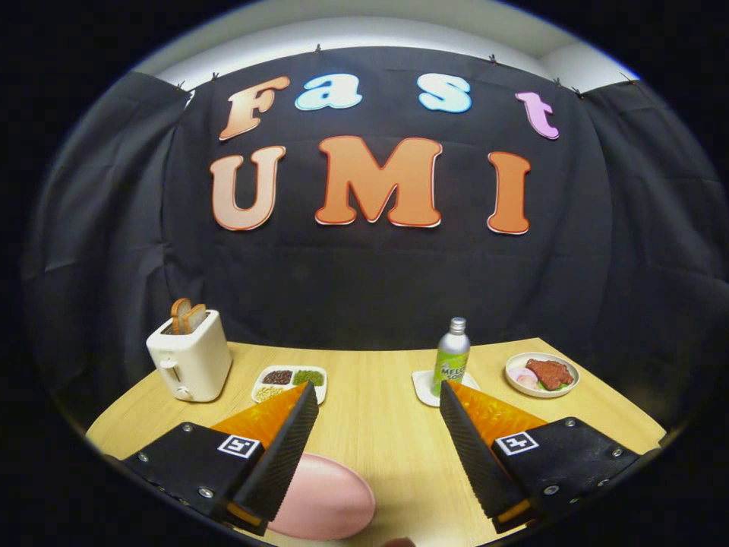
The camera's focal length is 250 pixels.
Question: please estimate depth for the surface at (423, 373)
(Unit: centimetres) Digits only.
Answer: 54.2

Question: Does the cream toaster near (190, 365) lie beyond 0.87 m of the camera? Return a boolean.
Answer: false

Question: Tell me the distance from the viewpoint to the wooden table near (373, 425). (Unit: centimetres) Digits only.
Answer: 37.6

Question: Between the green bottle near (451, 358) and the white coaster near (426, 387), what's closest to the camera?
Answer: green bottle

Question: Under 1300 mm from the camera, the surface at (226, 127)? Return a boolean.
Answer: true

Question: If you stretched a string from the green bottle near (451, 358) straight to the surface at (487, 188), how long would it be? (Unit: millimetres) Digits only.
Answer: 569

